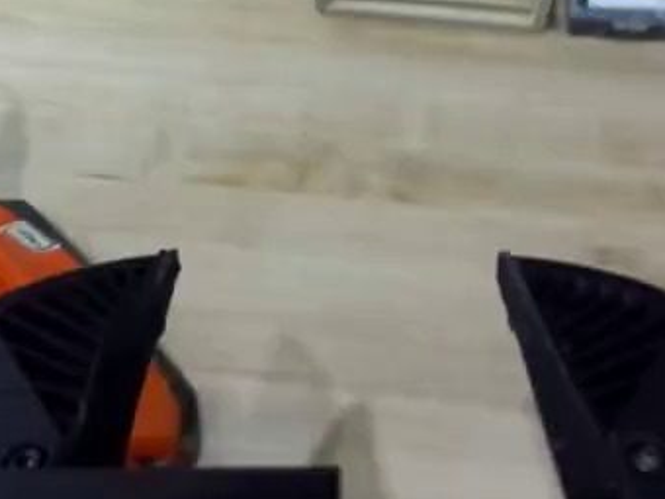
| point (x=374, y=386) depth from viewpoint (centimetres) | 46.5 |
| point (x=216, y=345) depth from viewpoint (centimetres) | 48.1 |
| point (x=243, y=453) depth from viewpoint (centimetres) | 45.6 |
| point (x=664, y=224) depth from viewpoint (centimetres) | 49.5 |
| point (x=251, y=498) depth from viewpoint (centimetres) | 10.0 |
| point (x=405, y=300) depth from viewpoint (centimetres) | 48.5 |
